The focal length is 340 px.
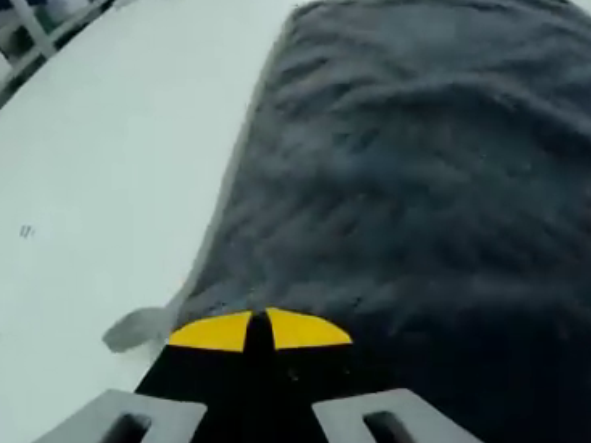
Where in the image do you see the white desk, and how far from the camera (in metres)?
(86, 178), 0.254 metres

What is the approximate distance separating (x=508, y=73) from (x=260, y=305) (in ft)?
0.70

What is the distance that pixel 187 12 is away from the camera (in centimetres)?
48.9

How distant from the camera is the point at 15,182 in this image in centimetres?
29.7

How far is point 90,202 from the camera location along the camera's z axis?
0.759ft

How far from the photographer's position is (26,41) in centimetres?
175.8

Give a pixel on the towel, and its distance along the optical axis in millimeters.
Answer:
(472, 210), 145 millimeters

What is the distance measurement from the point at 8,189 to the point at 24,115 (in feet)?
0.86

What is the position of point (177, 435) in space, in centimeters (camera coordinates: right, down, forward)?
(-2.1, 4.3, 5.4)

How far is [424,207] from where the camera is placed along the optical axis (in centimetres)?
15.4

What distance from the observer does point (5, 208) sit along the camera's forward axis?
269mm

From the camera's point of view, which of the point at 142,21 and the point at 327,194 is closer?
the point at 327,194

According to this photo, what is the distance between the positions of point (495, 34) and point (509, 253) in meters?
0.20

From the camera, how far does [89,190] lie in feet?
0.79

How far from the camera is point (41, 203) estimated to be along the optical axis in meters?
0.25

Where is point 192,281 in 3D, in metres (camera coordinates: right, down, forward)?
(-0.052, 0.032, 0.167)

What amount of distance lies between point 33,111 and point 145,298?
0.52 meters

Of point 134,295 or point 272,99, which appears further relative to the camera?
point 272,99

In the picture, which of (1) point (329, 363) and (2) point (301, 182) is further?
(2) point (301, 182)
